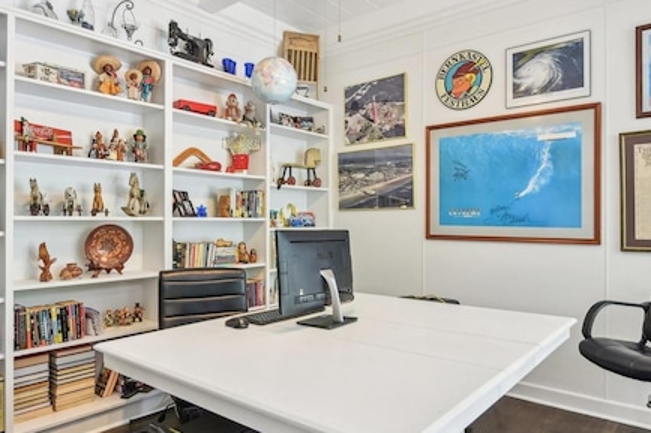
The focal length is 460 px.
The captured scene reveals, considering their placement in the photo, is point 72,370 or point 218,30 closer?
point 72,370

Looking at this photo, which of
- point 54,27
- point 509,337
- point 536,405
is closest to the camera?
point 509,337

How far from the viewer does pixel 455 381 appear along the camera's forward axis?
51.4 inches

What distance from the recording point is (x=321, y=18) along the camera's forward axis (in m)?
4.06

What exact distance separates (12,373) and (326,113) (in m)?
3.06

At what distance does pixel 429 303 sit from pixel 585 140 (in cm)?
154

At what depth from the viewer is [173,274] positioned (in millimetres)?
2327

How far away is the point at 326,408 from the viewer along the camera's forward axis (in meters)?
1.12

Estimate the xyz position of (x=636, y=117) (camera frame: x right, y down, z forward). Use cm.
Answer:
(187, -59, 285)

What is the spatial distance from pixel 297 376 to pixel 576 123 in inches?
103

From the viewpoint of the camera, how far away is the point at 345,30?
4128mm

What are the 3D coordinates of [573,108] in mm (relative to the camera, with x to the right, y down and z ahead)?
(1596, -693, 3039)

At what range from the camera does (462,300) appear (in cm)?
349

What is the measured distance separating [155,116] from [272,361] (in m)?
2.16

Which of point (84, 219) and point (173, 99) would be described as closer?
point (84, 219)

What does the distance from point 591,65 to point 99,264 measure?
334 centimetres

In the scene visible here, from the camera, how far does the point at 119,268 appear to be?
2909mm

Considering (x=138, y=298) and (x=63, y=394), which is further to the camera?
(x=138, y=298)

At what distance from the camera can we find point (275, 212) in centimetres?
395

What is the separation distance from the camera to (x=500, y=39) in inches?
133

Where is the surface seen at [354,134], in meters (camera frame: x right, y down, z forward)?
(0.25, -0.73, 4.12)

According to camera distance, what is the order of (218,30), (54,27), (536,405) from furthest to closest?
(218,30), (536,405), (54,27)

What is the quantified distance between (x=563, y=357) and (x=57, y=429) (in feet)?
10.2
